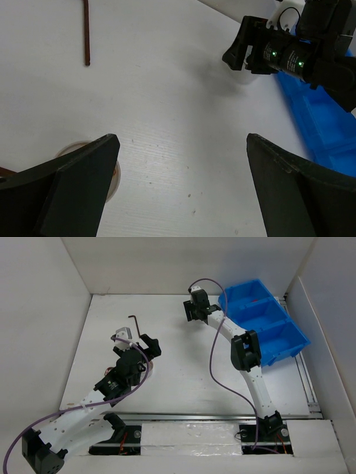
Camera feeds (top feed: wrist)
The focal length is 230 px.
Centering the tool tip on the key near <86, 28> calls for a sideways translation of 17.7cm left.
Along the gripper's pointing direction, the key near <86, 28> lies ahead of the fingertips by 29.3cm.
